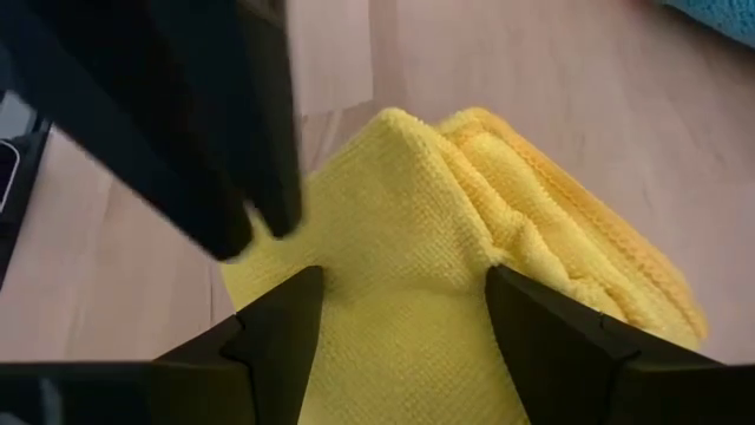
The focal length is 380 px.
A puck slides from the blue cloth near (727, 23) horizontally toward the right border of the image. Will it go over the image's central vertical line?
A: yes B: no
B

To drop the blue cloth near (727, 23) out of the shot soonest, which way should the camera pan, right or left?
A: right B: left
B

